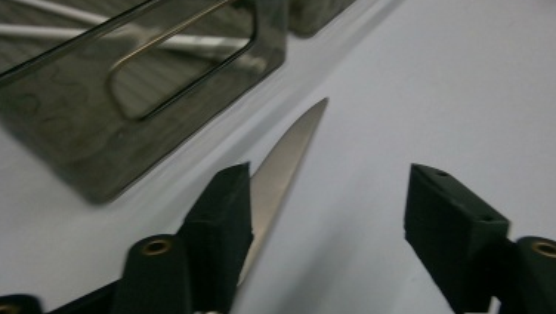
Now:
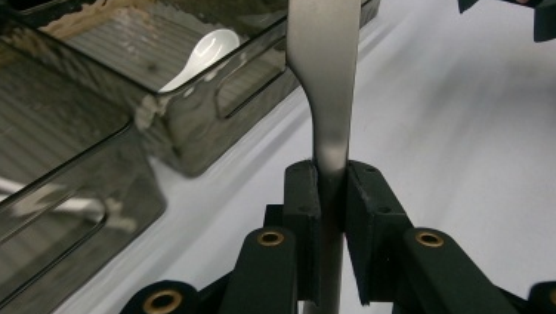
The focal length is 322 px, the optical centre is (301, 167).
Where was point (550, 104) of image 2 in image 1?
out of view
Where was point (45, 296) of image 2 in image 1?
[201, 106]
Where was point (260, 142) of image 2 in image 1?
[365, 14]
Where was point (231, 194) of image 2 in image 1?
[344, 53]
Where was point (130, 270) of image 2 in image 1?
[262, 104]
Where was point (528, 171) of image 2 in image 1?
out of view
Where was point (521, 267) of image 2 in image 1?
out of view
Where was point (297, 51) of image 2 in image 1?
out of view
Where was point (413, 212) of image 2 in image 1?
[525, 77]
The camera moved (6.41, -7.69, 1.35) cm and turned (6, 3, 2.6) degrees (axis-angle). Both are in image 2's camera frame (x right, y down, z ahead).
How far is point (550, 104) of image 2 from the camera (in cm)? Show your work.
In image 1: out of view, so can't triangulate
Estimated depth ≈ 30.4 cm
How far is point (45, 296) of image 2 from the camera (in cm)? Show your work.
In image 1: (201, 106)
Lens distortion: small
With the camera's turn undone = (201, 106) rotated by (-6, -3, -2.6) degrees = (182, 145)
Parallax in y = 145 - 296 = -151 px
Pixels from centre = 145 - 167 = -22 px
Depth = (focal length * move down - pixels from centre * move ahead) / parallax = (322 * (-7.69) - (-22) * 1.35) / (-151) = (-2476.18 - (-29.7)) / (-151) = -2446.48 / (-151) = 16.2 cm
